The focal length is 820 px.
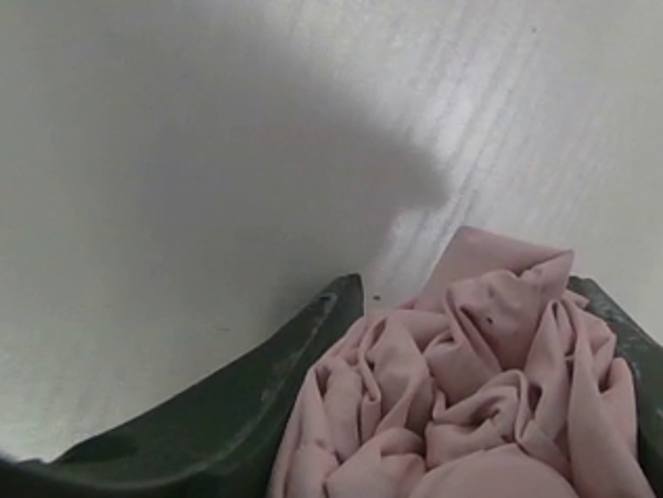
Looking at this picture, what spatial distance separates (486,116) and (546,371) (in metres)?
0.07

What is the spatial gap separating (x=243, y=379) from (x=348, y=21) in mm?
58

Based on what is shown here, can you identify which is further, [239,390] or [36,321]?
[36,321]

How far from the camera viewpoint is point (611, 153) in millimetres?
167

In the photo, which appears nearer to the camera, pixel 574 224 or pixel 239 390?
pixel 239 390

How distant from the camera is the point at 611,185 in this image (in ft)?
0.56

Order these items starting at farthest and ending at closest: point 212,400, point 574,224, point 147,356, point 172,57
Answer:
1. point 574,224
2. point 147,356
3. point 172,57
4. point 212,400

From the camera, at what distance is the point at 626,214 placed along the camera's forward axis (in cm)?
17.9

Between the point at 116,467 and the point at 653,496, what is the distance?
4.5 cm

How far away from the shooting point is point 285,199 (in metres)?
0.14

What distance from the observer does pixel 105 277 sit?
0.13 m

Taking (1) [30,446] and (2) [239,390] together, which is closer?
(2) [239,390]

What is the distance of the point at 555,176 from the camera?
0.16 m

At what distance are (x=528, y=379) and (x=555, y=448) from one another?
1.0 centimetres

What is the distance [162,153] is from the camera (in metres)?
0.12

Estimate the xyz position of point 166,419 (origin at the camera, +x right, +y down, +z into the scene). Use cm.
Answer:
(-1.7, 1.8, 9.0)

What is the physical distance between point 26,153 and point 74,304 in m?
0.03

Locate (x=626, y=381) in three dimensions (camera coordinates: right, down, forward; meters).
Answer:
(0.034, 0.015, 0.091)

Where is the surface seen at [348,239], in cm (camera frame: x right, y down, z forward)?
(0.3, -0.2, 14.8)

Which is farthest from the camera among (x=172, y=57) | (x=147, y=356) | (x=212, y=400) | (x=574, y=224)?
(x=574, y=224)

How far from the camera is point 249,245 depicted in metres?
0.14

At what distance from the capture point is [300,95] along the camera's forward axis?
0.13m

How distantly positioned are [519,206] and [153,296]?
72 mm
